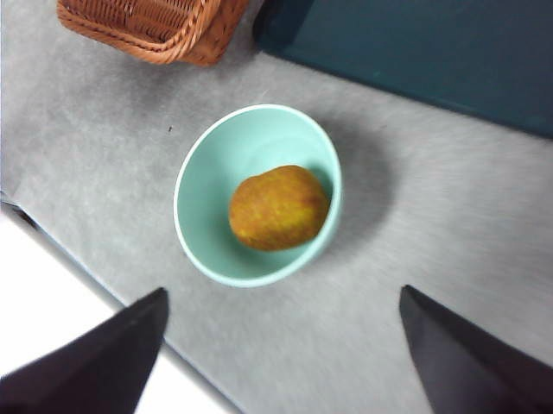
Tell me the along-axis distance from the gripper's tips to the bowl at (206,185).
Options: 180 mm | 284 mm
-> 180 mm
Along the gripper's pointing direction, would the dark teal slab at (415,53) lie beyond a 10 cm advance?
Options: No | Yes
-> Yes
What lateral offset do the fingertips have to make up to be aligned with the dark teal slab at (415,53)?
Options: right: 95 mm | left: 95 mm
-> right: 95 mm
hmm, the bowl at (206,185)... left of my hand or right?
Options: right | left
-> left
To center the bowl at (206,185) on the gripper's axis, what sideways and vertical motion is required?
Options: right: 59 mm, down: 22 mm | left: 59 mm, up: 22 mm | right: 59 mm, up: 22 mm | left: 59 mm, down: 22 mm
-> left: 59 mm, down: 22 mm
